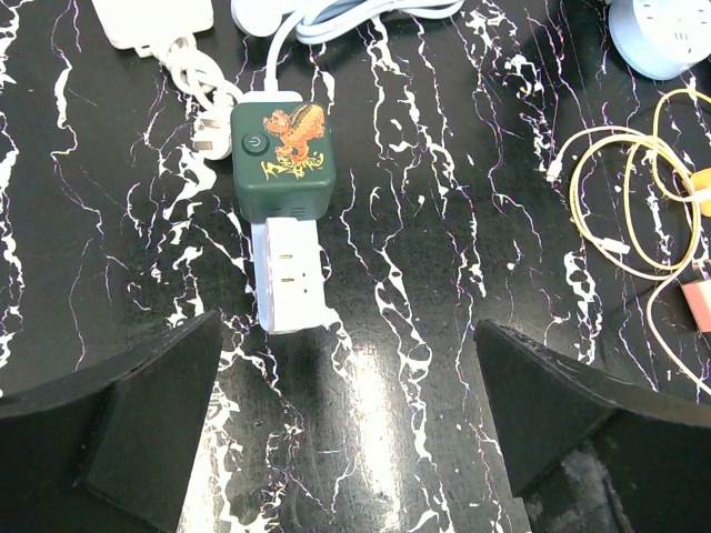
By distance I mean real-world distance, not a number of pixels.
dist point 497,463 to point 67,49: 44 cm
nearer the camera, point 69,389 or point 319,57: point 69,389
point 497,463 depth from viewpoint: 32 cm
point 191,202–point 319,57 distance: 16 cm
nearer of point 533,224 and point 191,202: point 191,202
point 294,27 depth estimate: 36 cm
